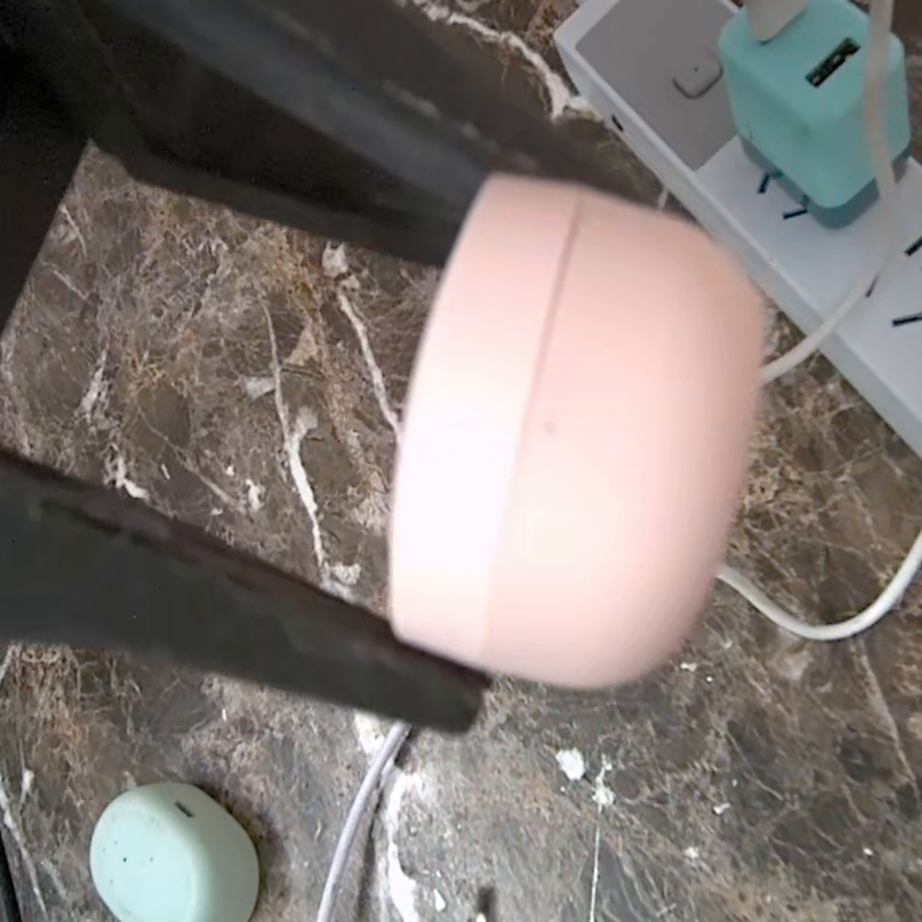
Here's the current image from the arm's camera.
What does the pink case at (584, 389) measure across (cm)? Probably around 2.6 centimeters.
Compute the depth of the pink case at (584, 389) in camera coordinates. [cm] Maybe 6.5 centimeters.
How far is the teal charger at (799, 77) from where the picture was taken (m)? 0.206 meters.
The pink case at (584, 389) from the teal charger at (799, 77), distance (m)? ~0.175 meters
